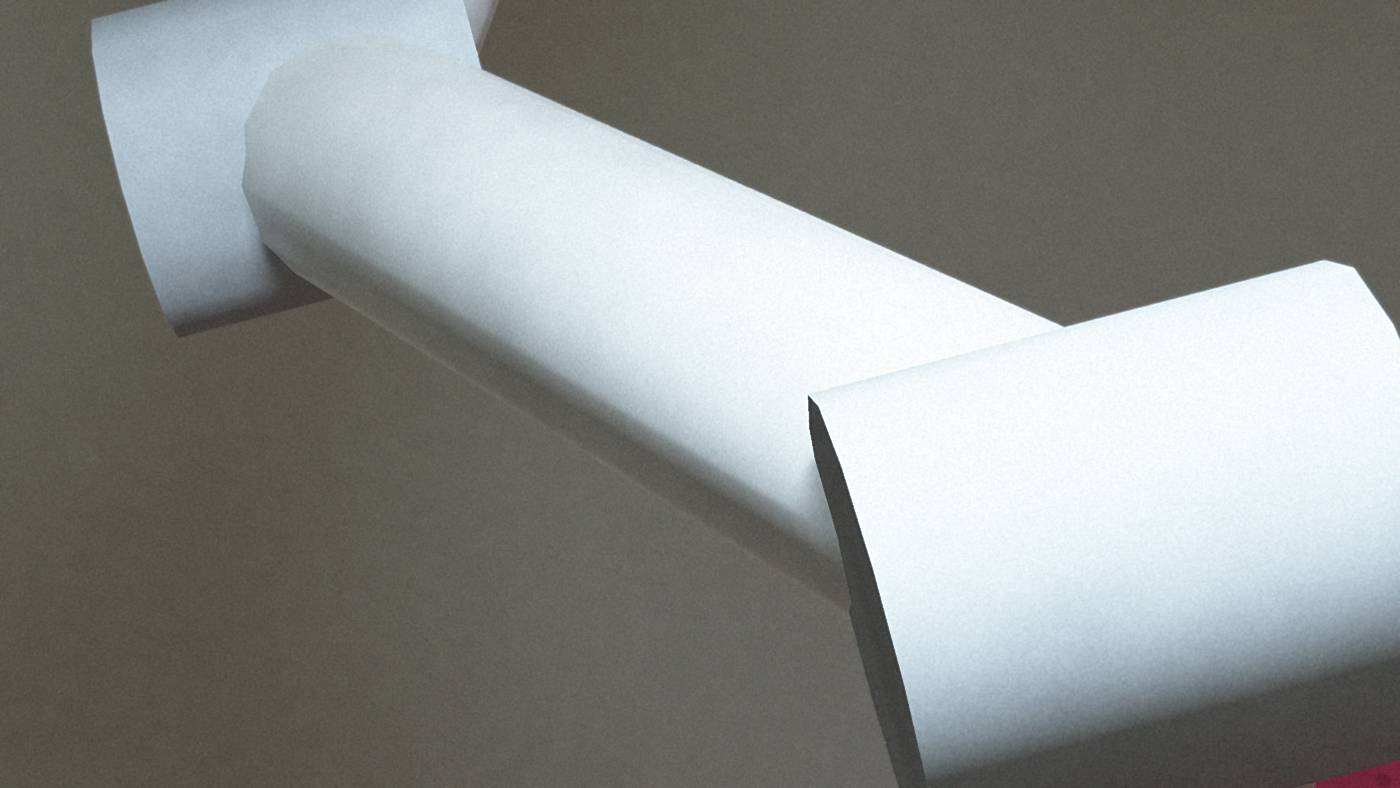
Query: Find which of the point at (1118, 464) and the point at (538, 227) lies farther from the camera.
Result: point at (538, 227)
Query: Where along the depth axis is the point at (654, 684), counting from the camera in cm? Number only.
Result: 176.1
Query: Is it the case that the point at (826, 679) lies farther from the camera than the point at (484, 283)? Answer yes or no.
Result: Yes.
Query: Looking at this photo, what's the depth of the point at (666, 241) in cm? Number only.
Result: 64.0
